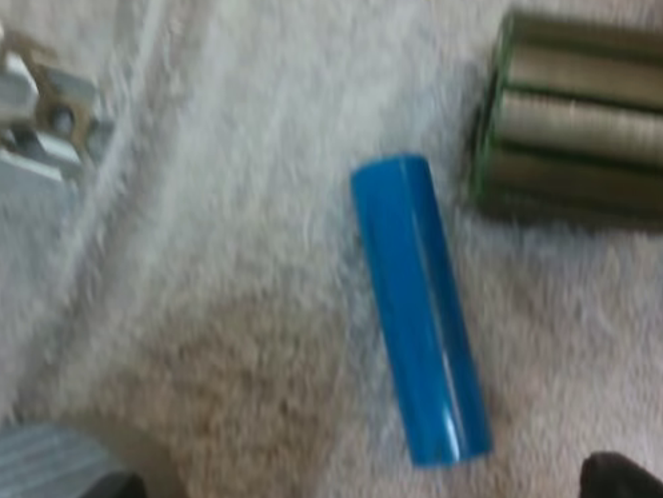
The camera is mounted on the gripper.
How far apart, point to point, are the ribbed dark block at (587, 118) and pixel (558, 52) (centimetres)?
Around 1.4cm.
Given 9cm, is pixel (650, 317) nearer the camera than that? (yes/no)
No.
Let me know the depth of the ribbed dark block at (587, 118). Measure in centimetres.
Around 15.3cm.
Not the pixel distance, the real one: how far is pixel (304, 32) from pixel (499, 277) (centimetres)?
Around 7.4cm.
Guess how far pixel (558, 52) is from the lens. Measure in centimetres.
Around 15.6cm.
Distance, pixel (104, 46) to pixel (310, 198) (centimetres)?
Around 6.1cm.
distance from camera to pixel (310, 198) (centimetres)?
Around 19.0cm.
